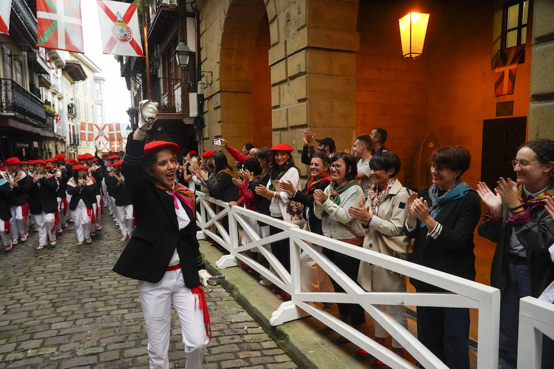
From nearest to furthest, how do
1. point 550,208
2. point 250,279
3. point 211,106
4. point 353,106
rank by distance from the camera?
point 550,208 → point 250,279 → point 353,106 → point 211,106

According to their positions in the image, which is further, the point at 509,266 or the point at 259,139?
the point at 259,139

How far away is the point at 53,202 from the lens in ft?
29.5

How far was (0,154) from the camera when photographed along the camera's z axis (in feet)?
58.7

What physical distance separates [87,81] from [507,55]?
59.0m

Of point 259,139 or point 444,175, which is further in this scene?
point 259,139

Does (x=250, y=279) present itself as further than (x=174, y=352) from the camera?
Yes

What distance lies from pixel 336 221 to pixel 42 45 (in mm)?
9345

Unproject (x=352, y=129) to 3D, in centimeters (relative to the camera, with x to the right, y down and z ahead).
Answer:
(142, -103, 693)

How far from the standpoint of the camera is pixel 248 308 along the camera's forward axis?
15.8ft

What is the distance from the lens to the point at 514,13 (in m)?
6.96

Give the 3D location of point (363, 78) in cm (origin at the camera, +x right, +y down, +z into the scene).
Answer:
(211, -260, 902)

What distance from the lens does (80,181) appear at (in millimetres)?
9094

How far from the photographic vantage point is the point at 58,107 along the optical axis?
35000 mm

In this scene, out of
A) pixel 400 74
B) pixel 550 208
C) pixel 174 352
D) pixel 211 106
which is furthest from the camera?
pixel 211 106

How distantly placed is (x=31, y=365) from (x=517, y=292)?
174 inches

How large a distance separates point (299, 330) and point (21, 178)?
8.30 metres

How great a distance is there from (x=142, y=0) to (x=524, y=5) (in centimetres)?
1476

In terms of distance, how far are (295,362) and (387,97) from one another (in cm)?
730

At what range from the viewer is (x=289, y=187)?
14.4 feet

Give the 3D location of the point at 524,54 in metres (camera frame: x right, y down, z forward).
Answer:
(4.64, -2.45, 6.90)

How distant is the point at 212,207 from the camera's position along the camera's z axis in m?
8.88

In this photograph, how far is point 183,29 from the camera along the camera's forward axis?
12.8 meters
